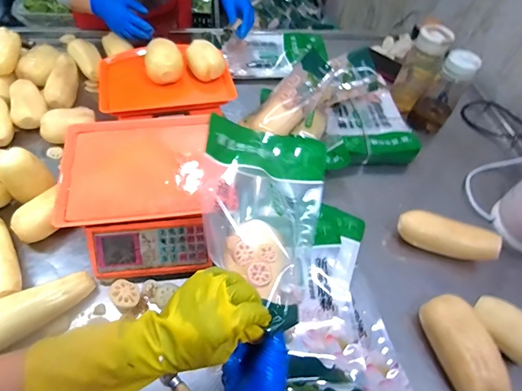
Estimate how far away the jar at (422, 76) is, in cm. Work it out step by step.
Opposite edges: (446, 26), (399, 113)
True span ≈ 23.6 cm
Span in pixels = √((446 − 399)² + (113 − 26)²) = 99 px
Focal length ≈ 350 px
Distance from the camera = focal length × true span ÷ span in pixels = 350 × 23.6 ÷ 99 = 83.4 cm
